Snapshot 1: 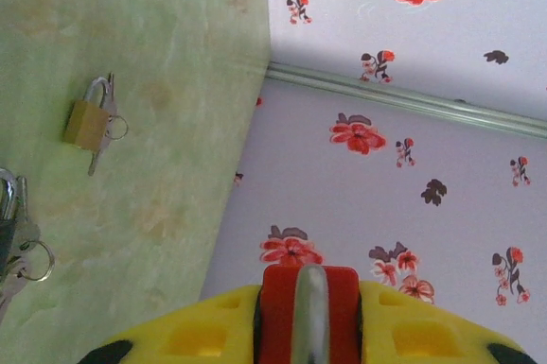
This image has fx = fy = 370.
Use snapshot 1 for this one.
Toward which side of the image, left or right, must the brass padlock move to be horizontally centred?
right
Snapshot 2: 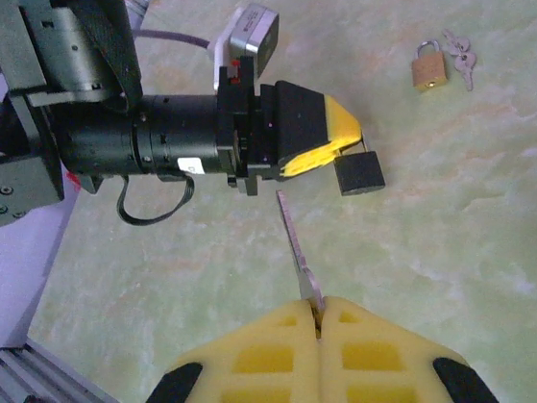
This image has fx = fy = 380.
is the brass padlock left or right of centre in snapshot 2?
right
